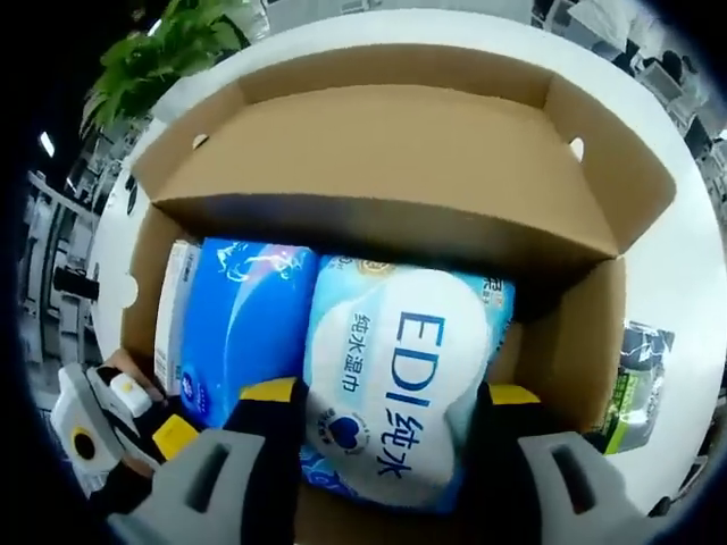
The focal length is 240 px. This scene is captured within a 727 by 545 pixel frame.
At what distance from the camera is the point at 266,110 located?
0.16m

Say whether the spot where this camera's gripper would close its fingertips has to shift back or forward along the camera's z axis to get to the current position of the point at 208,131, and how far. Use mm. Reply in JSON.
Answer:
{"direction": "forward", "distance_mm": 27}

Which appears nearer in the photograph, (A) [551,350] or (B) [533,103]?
(A) [551,350]

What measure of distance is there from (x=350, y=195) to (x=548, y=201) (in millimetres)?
75

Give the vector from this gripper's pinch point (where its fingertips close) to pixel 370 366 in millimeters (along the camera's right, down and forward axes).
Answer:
(-16, -20, -35)

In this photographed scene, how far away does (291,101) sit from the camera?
0.521 feet

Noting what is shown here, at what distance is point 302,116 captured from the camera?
13.2cm

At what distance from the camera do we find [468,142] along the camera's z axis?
0.314 feet

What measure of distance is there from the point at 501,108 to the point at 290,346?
199mm

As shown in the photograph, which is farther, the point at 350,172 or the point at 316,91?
the point at 316,91

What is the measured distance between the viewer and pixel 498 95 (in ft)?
0.43

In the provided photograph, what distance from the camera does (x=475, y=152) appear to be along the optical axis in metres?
0.09

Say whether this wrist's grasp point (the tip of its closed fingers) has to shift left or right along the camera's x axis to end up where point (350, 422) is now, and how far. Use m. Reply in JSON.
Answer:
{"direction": "left", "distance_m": 0.025}

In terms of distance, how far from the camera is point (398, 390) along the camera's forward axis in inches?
3.43

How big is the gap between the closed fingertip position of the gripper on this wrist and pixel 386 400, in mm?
42

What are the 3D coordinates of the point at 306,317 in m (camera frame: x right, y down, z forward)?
(-0.036, 0.019, 0.110)

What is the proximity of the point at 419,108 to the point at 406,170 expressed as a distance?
0.244ft

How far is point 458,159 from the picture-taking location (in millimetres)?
88

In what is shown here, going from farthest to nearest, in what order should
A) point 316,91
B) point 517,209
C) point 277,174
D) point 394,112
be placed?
1. point 316,91
2. point 394,112
3. point 277,174
4. point 517,209

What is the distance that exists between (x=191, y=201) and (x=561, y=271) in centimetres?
20.0

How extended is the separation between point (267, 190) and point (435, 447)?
12.8 cm

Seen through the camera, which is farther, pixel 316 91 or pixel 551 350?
pixel 316 91

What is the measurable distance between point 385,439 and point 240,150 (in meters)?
0.18

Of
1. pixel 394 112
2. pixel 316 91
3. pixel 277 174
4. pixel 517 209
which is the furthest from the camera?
pixel 316 91

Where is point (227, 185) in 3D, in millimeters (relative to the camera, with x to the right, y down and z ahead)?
(-77, -47, 96)

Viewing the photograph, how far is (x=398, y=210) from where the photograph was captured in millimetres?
81

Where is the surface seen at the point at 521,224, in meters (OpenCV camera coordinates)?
(0.046, -0.018, 0.067)
